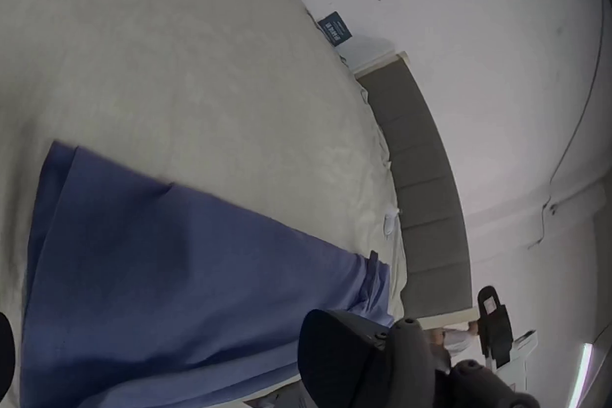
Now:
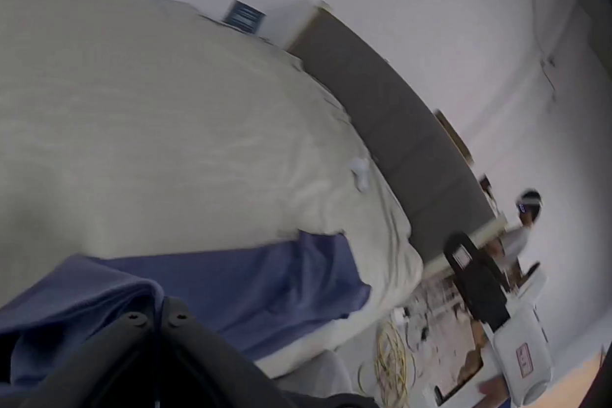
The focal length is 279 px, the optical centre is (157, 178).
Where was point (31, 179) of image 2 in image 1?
[223, 101]
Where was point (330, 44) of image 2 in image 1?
[398, 94]
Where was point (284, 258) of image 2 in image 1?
[363, 272]
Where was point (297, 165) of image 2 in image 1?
[363, 190]
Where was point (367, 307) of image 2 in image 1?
hidden
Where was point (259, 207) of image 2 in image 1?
[345, 217]
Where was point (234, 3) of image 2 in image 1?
[334, 13]
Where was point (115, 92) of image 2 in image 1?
[273, 47]
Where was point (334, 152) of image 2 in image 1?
[379, 191]
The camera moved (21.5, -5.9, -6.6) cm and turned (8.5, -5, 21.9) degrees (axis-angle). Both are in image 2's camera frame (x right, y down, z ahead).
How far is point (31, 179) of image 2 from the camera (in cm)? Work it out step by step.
Match in image 1: (223, 101)
Lens distortion: too large to triangulate
Depth ≈ 32.3 cm
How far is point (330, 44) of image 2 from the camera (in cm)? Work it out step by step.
Match in image 1: (398, 94)
Lens distortion: too large to triangulate
Depth ≈ 94.7 cm
